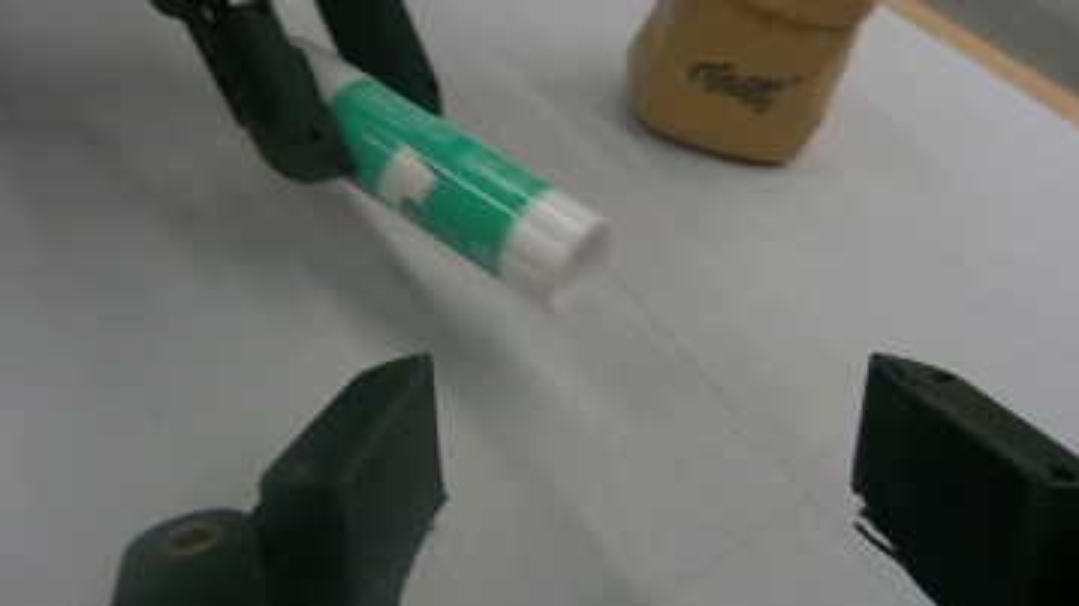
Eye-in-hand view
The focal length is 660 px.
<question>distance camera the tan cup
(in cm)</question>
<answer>That's 23.4 centimetres.</answer>
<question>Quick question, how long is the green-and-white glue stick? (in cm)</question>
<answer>6.9 centimetres, roughly.</answer>
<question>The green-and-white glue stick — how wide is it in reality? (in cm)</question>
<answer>Close to 2.4 centimetres.</answer>
